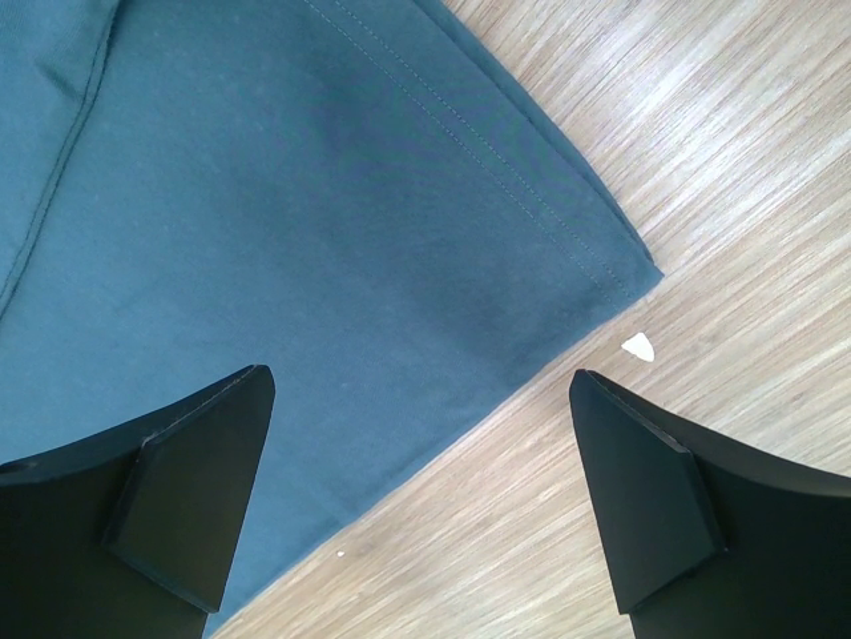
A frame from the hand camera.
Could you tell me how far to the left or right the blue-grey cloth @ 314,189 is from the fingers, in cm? left 4.0 cm
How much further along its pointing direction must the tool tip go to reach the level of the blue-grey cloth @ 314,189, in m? roughly 0.078 m
